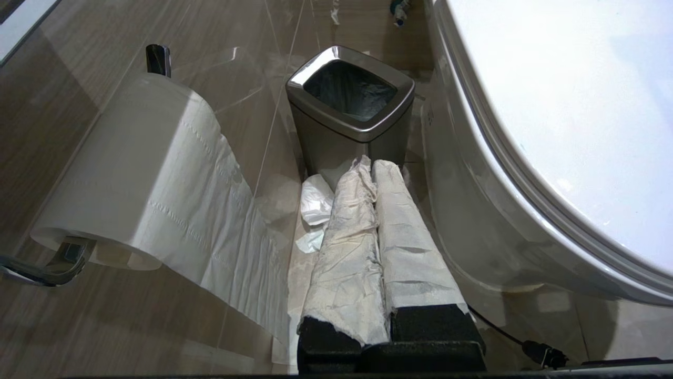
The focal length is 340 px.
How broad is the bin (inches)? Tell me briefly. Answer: Around 9.6 inches, I'd say.
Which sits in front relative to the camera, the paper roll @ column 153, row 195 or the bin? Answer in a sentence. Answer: The paper roll is closer.
